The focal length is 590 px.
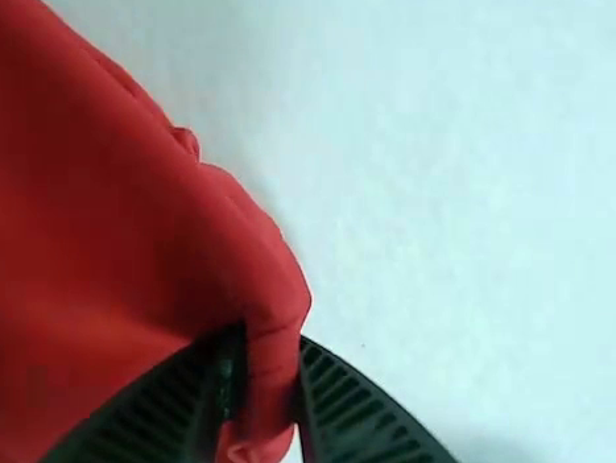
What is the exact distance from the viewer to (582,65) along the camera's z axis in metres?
0.184

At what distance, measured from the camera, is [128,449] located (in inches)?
3.53

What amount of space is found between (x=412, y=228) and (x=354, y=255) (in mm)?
20

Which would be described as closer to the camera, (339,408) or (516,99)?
(339,408)

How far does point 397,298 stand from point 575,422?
3.14 inches

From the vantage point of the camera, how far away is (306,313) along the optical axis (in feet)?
0.579

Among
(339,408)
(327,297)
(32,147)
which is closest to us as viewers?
(339,408)

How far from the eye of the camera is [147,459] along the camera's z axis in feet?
0.289

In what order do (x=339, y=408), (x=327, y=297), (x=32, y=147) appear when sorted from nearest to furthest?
(x=339, y=408)
(x=32, y=147)
(x=327, y=297)

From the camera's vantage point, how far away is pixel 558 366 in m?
0.200

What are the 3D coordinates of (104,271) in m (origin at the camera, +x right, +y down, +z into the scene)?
(-0.056, 0.011, 0.162)

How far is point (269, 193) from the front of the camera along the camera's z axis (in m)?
0.178

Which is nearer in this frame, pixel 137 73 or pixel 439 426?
pixel 137 73

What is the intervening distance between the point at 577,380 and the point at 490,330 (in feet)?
0.123

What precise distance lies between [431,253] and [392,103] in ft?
0.157

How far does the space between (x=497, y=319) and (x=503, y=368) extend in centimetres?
1.7

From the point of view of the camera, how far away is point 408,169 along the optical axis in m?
0.182

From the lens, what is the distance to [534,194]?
0.190 m

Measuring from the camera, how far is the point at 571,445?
20.8cm

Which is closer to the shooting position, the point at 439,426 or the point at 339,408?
the point at 339,408

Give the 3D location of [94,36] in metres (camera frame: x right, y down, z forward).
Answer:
(-0.058, -0.053, 0.163)

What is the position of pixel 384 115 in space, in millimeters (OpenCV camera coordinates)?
(22, -34, 178)
